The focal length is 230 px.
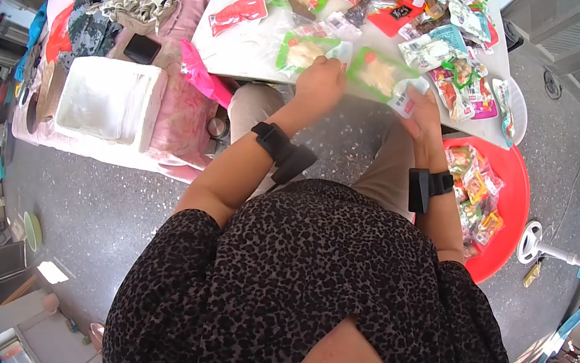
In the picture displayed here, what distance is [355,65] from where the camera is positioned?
370 mm

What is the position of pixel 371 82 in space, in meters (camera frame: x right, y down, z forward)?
(0.140, -0.171, 0.362)

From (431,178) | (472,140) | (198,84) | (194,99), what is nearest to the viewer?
(431,178)

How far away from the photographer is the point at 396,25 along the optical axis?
372mm

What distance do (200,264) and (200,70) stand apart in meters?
0.410

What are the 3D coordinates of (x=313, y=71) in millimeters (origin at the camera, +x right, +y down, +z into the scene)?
(33, -168, 329)

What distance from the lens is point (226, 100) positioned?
54.9cm

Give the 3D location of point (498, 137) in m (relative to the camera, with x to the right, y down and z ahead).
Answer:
(0.477, -0.100, 0.371)

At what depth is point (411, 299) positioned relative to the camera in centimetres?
16.7

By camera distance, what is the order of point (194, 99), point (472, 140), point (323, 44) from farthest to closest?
point (472, 140) > point (194, 99) > point (323, 44)

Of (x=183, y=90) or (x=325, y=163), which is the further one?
(x=325, y=163)

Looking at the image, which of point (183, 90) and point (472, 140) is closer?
point (183, 90)

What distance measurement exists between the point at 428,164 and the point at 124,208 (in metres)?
1.285

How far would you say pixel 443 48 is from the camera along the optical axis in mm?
347

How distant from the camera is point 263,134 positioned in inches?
12.58

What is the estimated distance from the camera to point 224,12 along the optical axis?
408 millimetres

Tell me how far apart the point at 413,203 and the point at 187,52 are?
545mm

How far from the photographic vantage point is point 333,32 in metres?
0.398

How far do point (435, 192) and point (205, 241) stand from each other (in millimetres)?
339

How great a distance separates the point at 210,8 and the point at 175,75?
0.627ft

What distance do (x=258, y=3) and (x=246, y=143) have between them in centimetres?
33.6

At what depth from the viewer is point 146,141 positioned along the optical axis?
486 mm

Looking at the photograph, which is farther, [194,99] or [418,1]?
[194,99]
